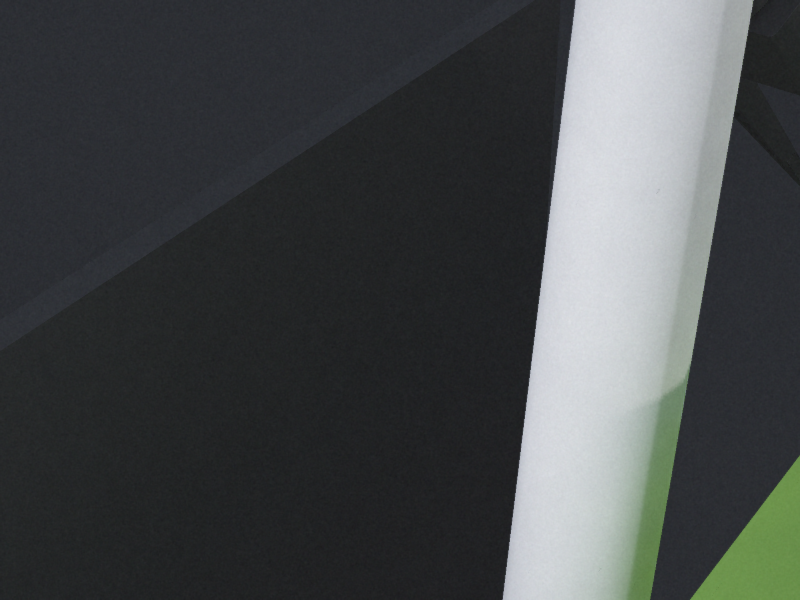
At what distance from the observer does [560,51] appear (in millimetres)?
2900

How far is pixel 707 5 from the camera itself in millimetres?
476

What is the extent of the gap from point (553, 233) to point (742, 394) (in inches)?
67.80

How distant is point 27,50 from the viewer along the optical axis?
2899mm

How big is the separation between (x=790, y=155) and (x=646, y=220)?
0.54m

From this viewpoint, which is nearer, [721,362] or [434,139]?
[434,139]

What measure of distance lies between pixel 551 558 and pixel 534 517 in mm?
14

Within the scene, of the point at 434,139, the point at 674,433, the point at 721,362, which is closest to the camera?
the point at 674,433

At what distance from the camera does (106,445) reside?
1.03 metres

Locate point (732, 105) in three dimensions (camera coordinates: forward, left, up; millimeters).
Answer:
(505, -94, 55)

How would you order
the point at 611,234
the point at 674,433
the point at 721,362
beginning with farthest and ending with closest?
the point at 721,362 > the point at 674,433 > the point at 611,234

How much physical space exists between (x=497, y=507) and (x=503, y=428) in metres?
0.09

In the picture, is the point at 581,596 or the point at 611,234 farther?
the point at 581,596

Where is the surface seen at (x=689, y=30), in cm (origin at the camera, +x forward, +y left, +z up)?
(47.8, -7.8, 7.2)

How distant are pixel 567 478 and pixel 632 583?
0.05 metres

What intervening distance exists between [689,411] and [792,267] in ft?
1.15

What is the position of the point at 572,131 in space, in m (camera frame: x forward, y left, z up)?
(0.508, -0.049, 0.048)

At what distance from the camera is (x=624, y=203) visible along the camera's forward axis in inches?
19.84

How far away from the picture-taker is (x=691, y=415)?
2171mm

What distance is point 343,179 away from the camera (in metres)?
1.13

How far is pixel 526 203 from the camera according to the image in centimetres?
134.9

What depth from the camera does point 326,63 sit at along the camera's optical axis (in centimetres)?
286.6
